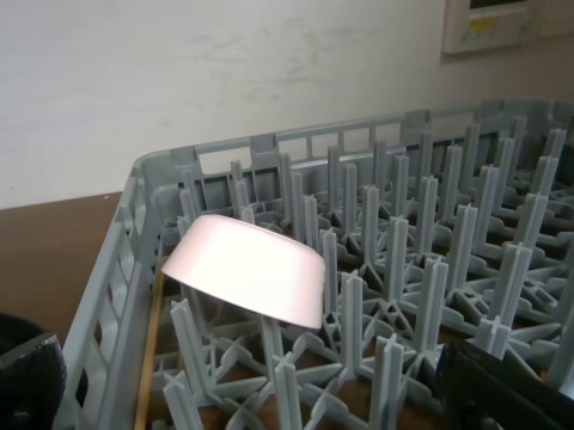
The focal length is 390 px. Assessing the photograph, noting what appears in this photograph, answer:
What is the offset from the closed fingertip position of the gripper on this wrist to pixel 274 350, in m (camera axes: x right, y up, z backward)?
(0.002, -0.055, -0.163)

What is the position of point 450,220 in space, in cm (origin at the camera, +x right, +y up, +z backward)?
(17.4, -0.6, -43.7)

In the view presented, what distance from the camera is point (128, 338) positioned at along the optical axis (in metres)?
0.26

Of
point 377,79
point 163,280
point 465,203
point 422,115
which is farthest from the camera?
point 377,79

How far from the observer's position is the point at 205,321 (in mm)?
328

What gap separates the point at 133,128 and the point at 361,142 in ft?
1.10

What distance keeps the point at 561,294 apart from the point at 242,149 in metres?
0.38

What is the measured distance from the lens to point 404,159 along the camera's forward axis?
1.306ft

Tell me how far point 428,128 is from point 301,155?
0.508 feet

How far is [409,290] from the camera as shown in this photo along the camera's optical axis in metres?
0.34

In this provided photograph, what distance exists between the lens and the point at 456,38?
58.3 centimetres

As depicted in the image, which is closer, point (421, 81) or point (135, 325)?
point (135, 325)

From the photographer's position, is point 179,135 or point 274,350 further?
point 179,135

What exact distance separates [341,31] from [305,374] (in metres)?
0.47

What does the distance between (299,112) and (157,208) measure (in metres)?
0.28

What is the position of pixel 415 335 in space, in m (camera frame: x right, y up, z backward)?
(0.090, -0.085, -0.284)

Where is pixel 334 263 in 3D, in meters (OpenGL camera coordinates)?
(0.035, -0.037, -0.300)

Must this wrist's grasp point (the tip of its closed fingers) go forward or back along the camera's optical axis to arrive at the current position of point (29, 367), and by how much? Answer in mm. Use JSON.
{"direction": "back", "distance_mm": 20}

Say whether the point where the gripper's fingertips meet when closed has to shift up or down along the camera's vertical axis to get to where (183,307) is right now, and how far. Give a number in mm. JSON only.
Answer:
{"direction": "down", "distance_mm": 22}

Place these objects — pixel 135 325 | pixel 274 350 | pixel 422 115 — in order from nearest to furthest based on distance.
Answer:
pixel 274 350, pixel 135 325, pixel 422 115

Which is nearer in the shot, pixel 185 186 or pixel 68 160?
pixel 185 186

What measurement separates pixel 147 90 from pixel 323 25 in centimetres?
26.7

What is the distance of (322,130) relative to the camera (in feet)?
1.57

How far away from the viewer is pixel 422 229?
37.3cm

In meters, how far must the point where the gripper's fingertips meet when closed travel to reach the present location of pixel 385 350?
0.12

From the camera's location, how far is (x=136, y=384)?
0.861 ft

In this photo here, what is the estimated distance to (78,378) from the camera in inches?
7.37
